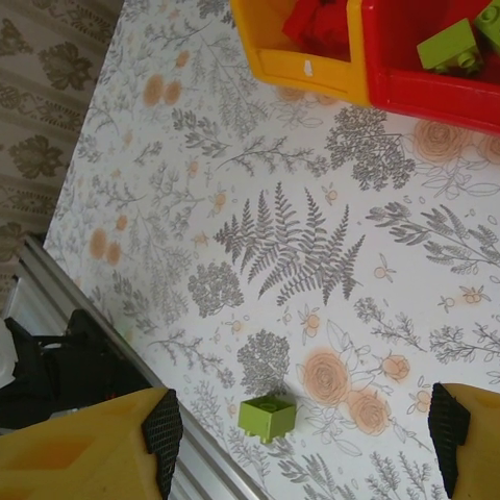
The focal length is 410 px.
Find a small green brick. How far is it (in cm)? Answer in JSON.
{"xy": [268, 416], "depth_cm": 29.4}
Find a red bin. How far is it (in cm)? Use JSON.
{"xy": [464, 99], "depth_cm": 22.9}
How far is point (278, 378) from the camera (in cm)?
33.1
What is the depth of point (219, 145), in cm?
40.4
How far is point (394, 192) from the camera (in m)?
0.292
